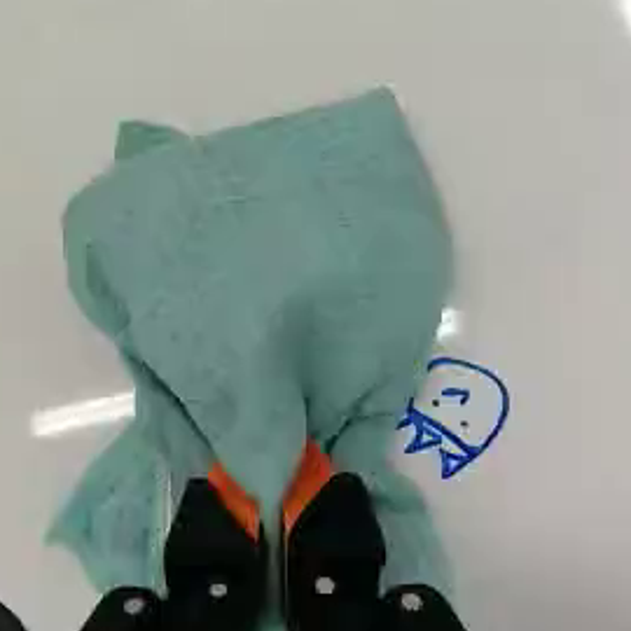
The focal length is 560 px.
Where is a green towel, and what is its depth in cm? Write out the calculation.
Pixel: (262, 265)
Opposite edges: (111, 336), (431, 341)
Span in the image = sqrt((431 - 111)^2 + (341 - 336)^2) = 320 px
Actual span ≈ 11.9 cm
Depth = focal length * actual span / span in the image = 560 * 11.9 / 320 = 20.8 cm
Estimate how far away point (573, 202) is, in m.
0.204
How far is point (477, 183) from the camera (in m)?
0.214
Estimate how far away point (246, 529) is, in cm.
14.2
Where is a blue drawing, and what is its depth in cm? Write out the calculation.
Pixel: (461, 410)
Opposite edges: (416, 397), (494, 439)
Span in the image = sqrt((494 - 416)^2 + (439 - 397)^2) = 89 px
Actual span ≈ 3.1 cm
Depth = focal length * actual span / span in the image = 560 * 3.1 / 89 = 19.5 cm
